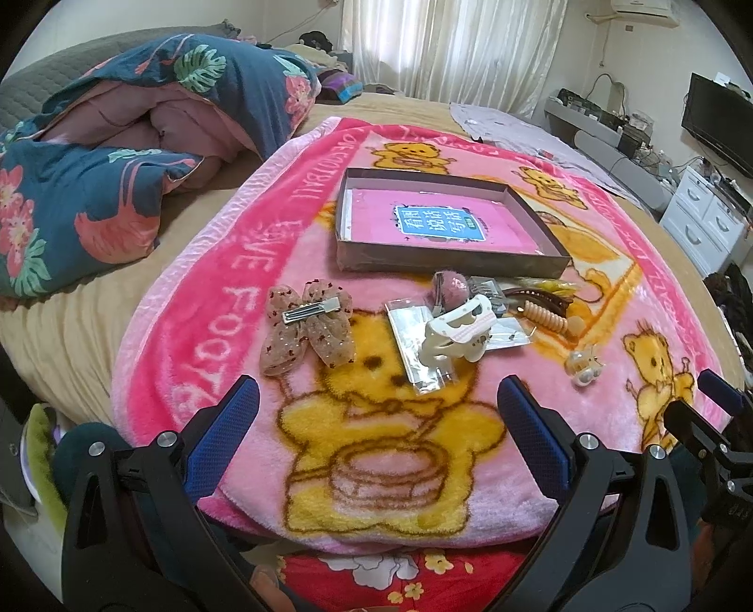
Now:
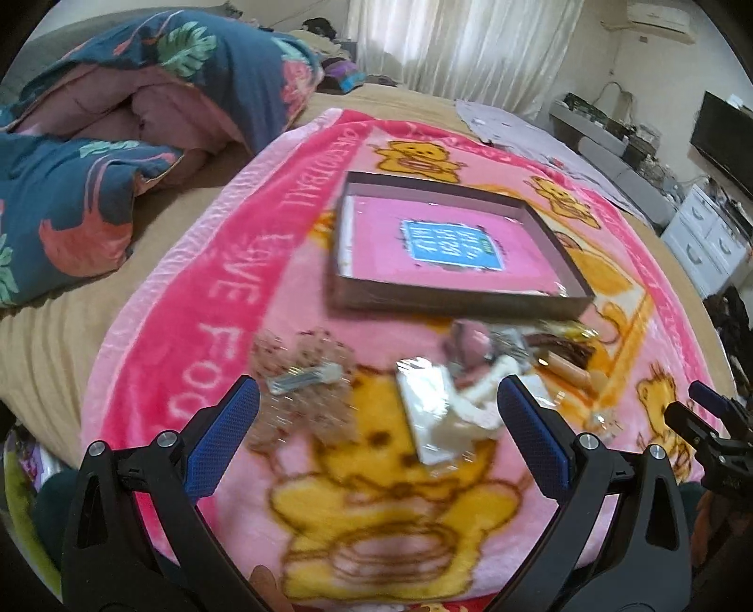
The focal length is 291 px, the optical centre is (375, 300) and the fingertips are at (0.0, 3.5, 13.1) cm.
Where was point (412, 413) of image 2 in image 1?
[401, 340]
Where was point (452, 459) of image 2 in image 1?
[436, 379]
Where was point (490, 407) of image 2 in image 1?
[463, 328]
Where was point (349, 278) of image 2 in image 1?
[348, 242]
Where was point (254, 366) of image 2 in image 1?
[270, 311]
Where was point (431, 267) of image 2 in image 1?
[419, 239]
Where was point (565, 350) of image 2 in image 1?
[542, 300]
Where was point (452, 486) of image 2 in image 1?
[437, 404]
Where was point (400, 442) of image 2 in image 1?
[391, 366]
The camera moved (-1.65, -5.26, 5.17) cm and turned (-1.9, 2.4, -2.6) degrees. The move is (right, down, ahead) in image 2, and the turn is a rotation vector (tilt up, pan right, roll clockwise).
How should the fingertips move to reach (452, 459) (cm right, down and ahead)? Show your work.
In image 1: (436, 379)
Lens distortion: too large to triangulate
Estimated depth: about 17.6 cm
Right of the camera: about 5.3 cm
Down from the camera: about 11.2 cm
From the fingertips = (right, down, depth) - fingertips = (5.3, 11.2, 17.6) - (0.0, 3.5, 13.1) = (5.3, 7.7, 4.5) cm
If I closed now, would that point be between the fingertips? no
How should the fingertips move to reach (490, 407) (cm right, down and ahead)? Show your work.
In image 1: (463, 328)
Lens distortion: too large to triangulate
Estimated depth: about 16.8 cm
Right of the camera: about 7.4 cm
Down from the camera: about 6.9 cm
From the fingertips = (right, down, depth) - fingertips = (7.4, 6.9, 16.8) - (0.0, 3.5, 13.1) = (7.4, 3.4, 3.7) cm
If I closed now, would that point be between the fingertips? no
